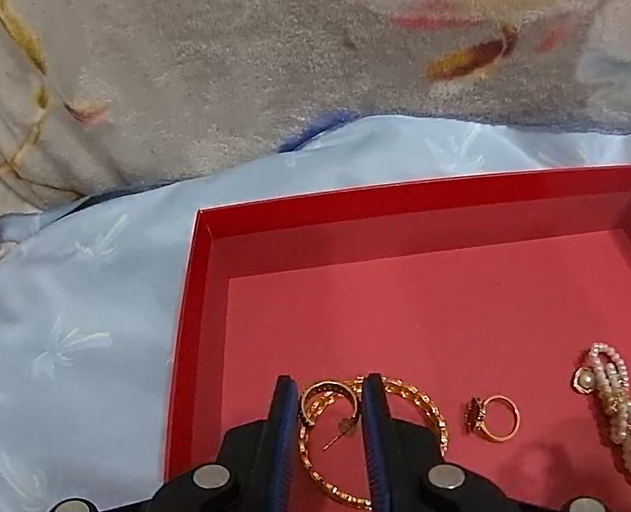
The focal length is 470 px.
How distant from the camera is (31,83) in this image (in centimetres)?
27.8

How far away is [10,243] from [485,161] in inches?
14.33

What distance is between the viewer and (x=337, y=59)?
257 millimetres

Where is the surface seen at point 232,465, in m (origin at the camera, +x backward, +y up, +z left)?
(-0.080, -0.039, 0.016)

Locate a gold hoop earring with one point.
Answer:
(318, 403)

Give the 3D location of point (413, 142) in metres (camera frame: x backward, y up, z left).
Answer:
(-0.269, 0.069, -0.059)

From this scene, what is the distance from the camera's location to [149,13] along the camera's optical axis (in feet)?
0.78

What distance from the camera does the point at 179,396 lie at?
0.509ft

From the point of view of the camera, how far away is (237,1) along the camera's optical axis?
231mm

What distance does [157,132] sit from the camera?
0.30 metres

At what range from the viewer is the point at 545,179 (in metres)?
0.21

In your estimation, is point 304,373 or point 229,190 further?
point 229,190

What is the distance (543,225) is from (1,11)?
1.222ft

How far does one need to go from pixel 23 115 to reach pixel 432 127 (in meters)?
0.30

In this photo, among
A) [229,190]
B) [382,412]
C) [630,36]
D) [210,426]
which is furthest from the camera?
[229,190]

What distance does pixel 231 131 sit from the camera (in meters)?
0.31

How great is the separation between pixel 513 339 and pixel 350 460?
0.09 metres

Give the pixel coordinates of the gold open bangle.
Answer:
[422,418]

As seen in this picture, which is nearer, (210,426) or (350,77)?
(210,426)
